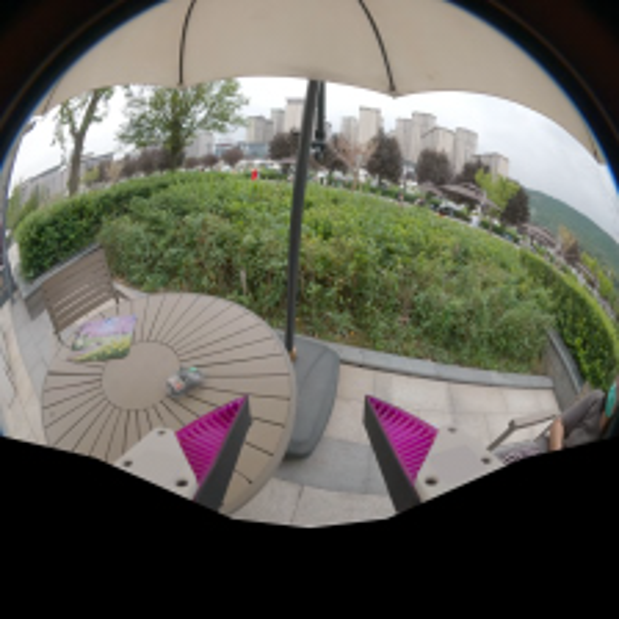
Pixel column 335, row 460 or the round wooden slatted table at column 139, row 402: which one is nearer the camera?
Pretty sure it's the round wooden slatted table at column 139, row 402.
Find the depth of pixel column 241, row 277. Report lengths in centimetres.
203.4 centimetres, roughly.
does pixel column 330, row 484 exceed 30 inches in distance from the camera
yes
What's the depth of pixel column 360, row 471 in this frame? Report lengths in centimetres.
The depth is 108.9 centimetres.
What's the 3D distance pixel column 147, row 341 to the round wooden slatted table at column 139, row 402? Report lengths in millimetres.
Best guess: 230 millimetres.
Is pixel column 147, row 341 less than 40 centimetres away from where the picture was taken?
no
